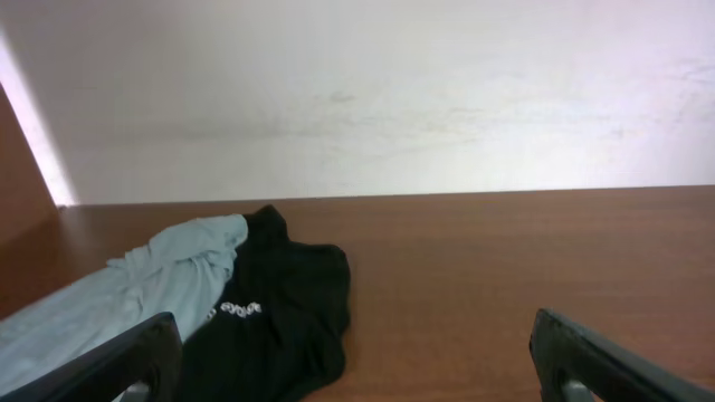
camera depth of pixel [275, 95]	22.7 inches
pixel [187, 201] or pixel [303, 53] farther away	pixel [187, 201]
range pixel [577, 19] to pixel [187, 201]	27.3 inches
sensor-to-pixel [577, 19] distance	20.3 inches
